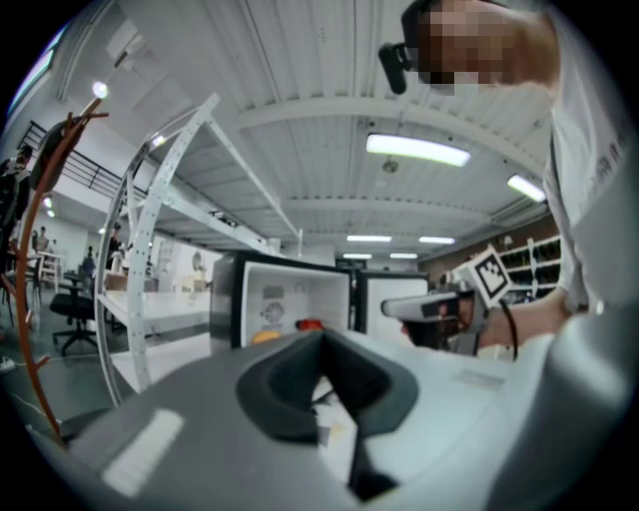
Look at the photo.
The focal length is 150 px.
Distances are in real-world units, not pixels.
Q1. Between pixel 319,181 and pixel 244,178, how far is it?
A1. 1.76 metres

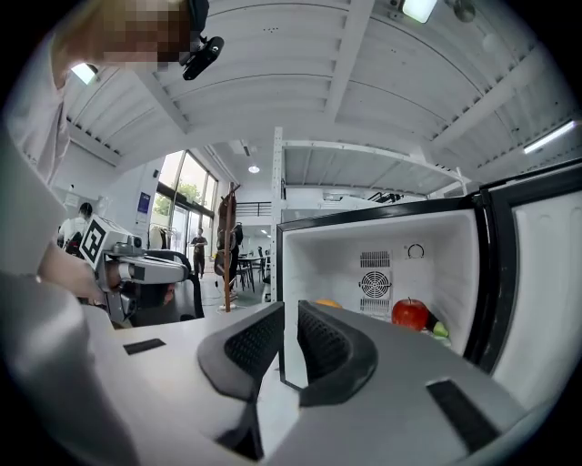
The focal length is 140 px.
Q2. Between pixel 255,190 and pixel 208,120, how far is it?
A2. 5.34 metres

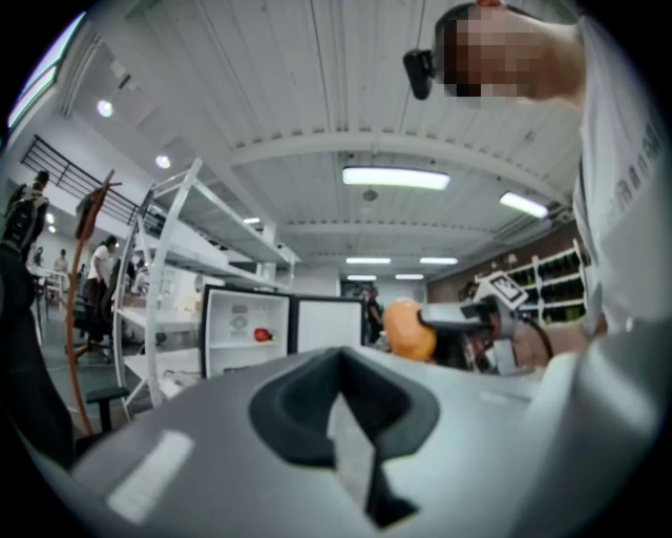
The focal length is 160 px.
Q3. Between pixel 263,180 and pixel 292,186, how far is it?
A3. 0.44 metres

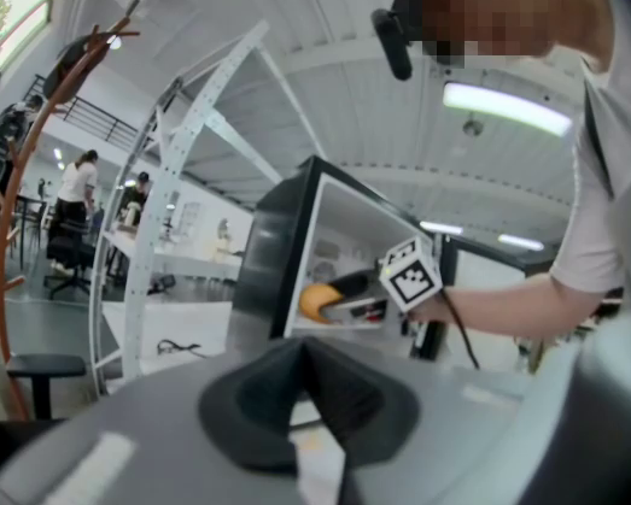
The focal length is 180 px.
Q4. Between pixel 339,87 and pixel 255,185, how far is it?
A4. 1.53 metres

